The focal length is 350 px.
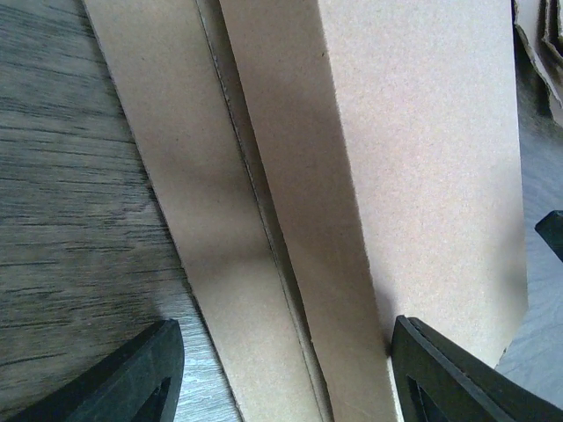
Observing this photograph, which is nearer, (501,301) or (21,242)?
(21,242)

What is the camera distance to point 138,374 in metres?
0.069

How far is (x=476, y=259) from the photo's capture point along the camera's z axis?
12.9 cm

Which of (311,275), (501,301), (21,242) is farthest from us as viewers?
(501,301)

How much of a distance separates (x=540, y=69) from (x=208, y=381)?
0.899ft

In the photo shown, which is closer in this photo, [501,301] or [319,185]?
[319,185]

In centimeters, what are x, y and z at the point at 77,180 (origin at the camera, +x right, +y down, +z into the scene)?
(-5.0, -0.8, 8.2)

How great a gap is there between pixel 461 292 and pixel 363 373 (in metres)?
0.047

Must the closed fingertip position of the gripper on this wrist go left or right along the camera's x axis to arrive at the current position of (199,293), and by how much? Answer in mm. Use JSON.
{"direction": "left", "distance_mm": 26}

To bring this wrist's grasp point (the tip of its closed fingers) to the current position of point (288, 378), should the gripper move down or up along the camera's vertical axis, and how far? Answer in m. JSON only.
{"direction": "down", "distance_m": 0.023}

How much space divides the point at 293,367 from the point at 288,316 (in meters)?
0.020

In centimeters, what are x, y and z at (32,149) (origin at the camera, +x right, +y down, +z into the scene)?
(-5.7, -1.4, 7.6)

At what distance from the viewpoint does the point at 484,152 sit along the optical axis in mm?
131

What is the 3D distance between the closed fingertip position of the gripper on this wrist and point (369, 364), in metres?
0.025

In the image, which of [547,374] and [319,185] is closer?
[319,185]

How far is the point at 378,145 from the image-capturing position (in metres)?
0.084

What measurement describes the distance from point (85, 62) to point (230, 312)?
77 millimetres

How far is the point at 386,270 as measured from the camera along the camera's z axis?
89mm

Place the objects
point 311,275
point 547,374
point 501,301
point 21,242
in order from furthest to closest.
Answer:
point 547,374 > point 501,301 > point 311,275 > point 21,242

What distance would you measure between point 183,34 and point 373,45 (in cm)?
4.9

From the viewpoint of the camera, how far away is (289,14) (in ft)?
0.241

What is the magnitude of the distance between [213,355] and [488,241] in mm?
113

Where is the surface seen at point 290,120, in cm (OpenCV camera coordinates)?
(0.1, -2.3, 8.4)

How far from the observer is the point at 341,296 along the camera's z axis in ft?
0.313

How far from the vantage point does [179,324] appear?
0.094m

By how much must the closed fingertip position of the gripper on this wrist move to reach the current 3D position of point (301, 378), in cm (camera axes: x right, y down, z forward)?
(0.5, 2.5, 2.9)

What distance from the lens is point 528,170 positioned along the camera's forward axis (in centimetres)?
26.7
